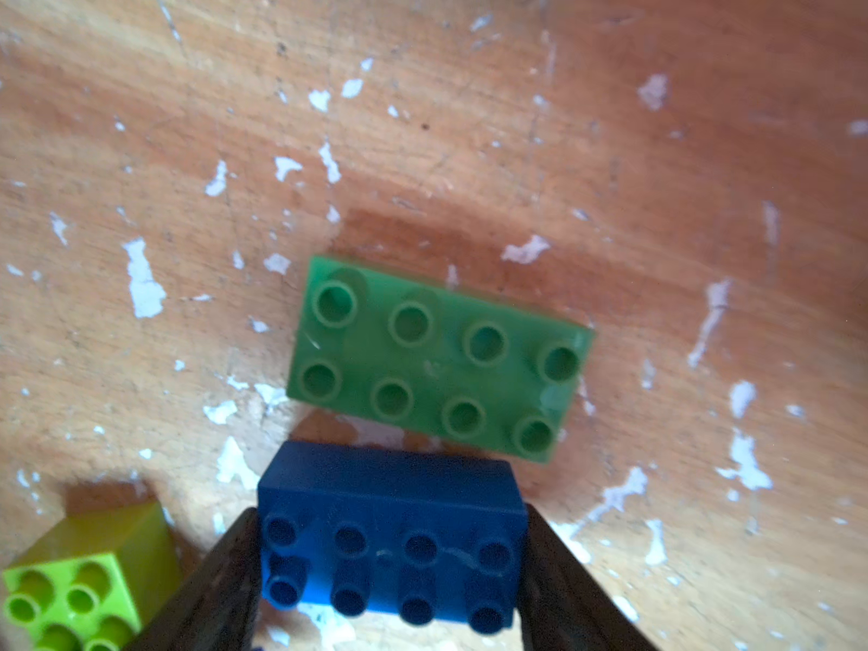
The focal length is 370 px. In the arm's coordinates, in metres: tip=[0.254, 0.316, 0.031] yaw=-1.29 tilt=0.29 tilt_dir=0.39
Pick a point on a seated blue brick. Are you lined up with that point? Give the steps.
Seated blue brick: at (395, 532)
Spot straight below the gripper: (393, 526)
Offset right in the picture ≈ 0.000 m
Offset up in the picture ≈ 0.005 m
Picture right, in the arm's axes = (cos(yaw), sin(yaw)) = (cos(-1.29), sin(-1.29)) = (0.277, -0.961)
Picture up, in the arm's axes = (-sin(yaw), cos(yaw)) = (0.961, 0.277)
Move = offset right × picture right + offset up × picture up = 0.000 × (0.277, -0.961) + 0.005 × (0.961, 0.277) = (0.005, 0.001) m
Target = tip + move = (0.254, 0.316) + (0.005, 0.001) = (0.259, 0.317) m
Distance to move = √(0.005² + 0.001²) = 0.005 m
Lined up (within 0.02 m)? 0.005 < 0.02, so yes
